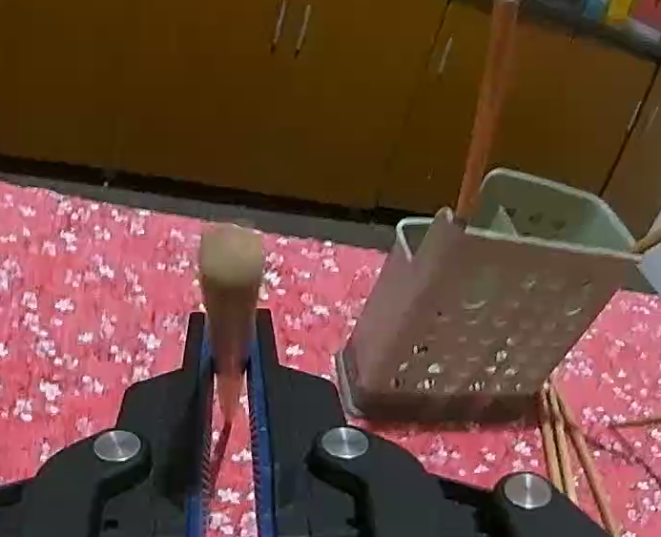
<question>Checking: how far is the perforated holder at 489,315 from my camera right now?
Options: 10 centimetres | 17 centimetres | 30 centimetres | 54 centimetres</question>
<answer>30 centimetres</answer>
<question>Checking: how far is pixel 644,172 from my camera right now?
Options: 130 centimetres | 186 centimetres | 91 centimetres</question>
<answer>186 centimetres</answer>
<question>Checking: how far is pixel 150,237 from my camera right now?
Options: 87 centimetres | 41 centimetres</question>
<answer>41 centimetres</answer>
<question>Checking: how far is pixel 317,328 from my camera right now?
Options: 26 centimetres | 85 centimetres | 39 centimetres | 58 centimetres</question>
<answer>39 centimetres</answer>
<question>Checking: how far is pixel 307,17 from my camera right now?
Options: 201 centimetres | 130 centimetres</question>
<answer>130 centimetres</answer>
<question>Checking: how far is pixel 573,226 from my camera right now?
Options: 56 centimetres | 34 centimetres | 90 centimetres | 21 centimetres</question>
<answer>34 centimetres</answer>
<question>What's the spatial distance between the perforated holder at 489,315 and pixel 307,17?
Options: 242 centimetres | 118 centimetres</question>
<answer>118 centimetres</answer>
